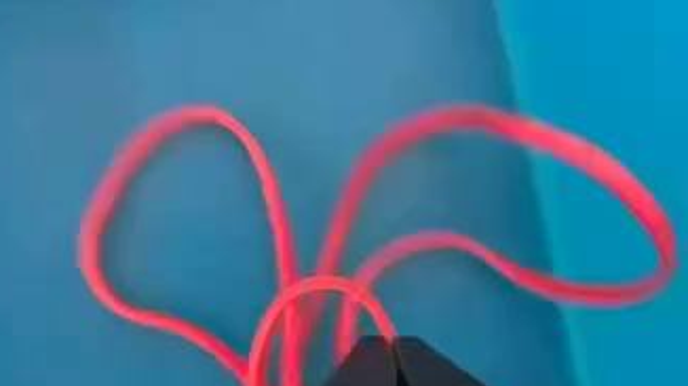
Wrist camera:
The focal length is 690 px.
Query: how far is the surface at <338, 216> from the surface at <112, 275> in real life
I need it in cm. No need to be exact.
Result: 5 centimetres.
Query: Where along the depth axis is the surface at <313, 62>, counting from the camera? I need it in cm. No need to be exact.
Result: 14 centimetres.
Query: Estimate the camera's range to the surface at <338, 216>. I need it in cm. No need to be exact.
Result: 14 centimetres.
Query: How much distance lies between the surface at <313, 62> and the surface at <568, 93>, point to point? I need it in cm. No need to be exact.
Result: 5 centimetres.
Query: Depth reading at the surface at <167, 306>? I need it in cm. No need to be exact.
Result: 14 centimetres.
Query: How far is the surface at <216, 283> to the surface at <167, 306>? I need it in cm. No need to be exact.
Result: 1 centimetre.
